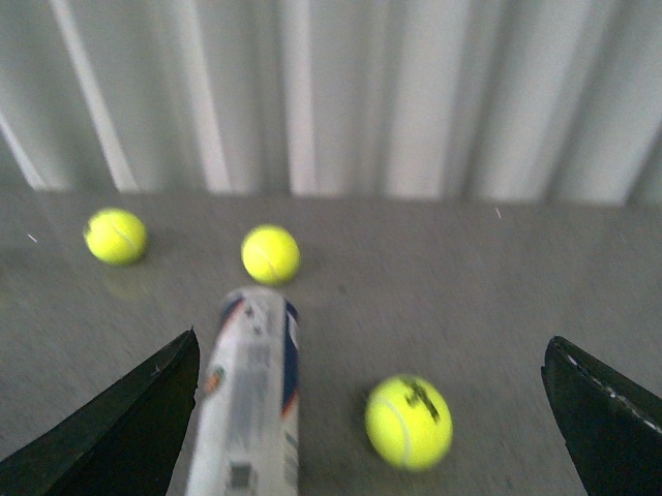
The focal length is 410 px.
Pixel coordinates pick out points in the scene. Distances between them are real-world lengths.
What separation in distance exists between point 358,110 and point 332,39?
0.371 feet

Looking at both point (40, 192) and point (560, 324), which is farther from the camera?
point (40, 192)

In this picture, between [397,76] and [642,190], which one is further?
[642,190]

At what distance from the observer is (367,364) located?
0.421 m

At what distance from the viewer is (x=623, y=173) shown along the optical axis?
2.137 feet

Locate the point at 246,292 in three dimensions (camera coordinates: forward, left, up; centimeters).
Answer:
(40.3, 8.3, -3.9)

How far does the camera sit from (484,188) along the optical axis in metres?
0.707

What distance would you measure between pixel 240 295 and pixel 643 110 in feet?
2.035

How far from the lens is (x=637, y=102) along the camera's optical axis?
1.924ft

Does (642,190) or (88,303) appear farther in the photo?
(642,190)

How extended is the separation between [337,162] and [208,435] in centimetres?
48.4

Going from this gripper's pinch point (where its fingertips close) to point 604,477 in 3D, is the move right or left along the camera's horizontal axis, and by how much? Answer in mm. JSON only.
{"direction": "right", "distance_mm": 46}

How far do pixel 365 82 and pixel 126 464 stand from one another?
620 millimetres

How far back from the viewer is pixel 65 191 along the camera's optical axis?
0.696m

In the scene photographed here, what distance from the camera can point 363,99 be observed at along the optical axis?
2.058ft

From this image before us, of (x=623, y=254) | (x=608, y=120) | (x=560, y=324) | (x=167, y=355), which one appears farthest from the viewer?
(x=608, y=120)

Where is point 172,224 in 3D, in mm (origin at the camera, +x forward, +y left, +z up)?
(621, 240, 43)

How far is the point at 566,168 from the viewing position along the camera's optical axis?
0.686 meters

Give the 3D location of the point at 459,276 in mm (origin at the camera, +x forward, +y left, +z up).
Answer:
(535, -167, -30)

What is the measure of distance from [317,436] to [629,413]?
321 mm

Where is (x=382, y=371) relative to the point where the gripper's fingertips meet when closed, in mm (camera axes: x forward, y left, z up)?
(314, -43, -97)

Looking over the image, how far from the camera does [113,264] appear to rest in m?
0.545

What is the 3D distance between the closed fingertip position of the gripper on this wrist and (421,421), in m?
0.243

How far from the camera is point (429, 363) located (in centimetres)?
42.3

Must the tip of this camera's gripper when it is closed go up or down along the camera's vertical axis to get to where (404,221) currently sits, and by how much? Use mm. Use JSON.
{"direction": "up", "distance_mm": 71}

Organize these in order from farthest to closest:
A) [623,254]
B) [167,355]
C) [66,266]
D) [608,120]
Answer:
[608,120] > [623,254] > [66,266] > [167,355]

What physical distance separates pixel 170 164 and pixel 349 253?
36.5 cm
